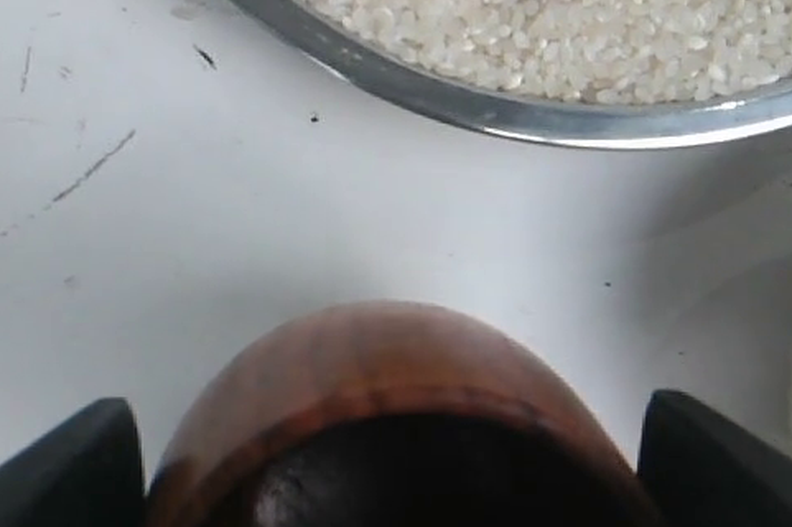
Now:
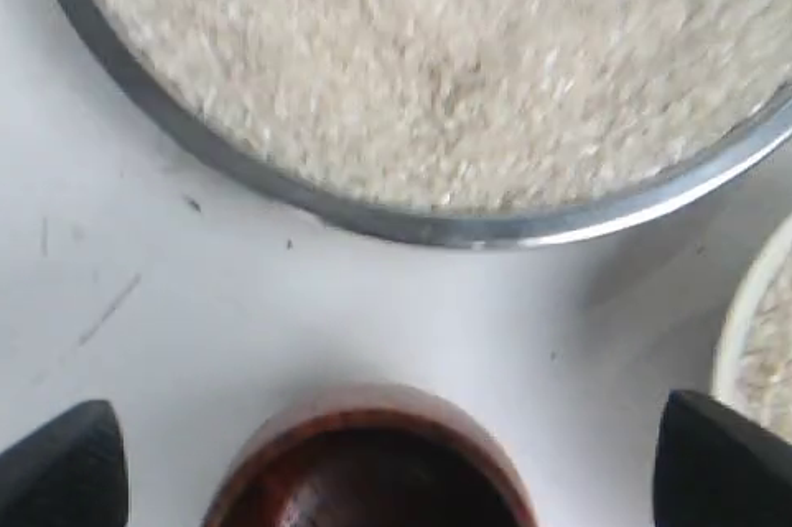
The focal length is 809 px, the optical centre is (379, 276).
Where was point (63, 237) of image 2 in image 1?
[47, 77]
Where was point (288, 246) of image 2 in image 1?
[313, 119]
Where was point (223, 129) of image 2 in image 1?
out of view
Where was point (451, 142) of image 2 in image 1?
[531, 14]
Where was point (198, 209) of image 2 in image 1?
[210, 64]
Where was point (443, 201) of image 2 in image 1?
[514, 83]
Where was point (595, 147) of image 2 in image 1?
[703, 42]
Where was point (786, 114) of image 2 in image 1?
out of view
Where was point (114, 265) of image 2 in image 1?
[104, 119]
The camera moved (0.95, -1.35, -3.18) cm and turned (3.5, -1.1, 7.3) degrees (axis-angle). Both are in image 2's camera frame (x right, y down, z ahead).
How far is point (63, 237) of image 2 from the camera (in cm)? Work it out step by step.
Match in image 1: (47, 77)
Lens distortion: small
With the camera's turn undone = (47, 77) rotated by (-3.5, 1.1, -7.3) degrees = (50, 172)
Parallax in y = 172 − 237 = -65 px
Pixels from centre = 172 − 276 = -104 px
Depth = (focal length × move down − pixels from centre × move ahead) / parallax = (809 × (-1.35) − (-104) × (-3.18)) / (-65) = (-1092.15 − 330.72) / (-65) = -1422.87 / (-65) = 21.9 cm
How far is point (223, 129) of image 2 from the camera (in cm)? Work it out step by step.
Match in image 1: out of view, so can't triangulate
Estimated depth ≈ 19.1 cm
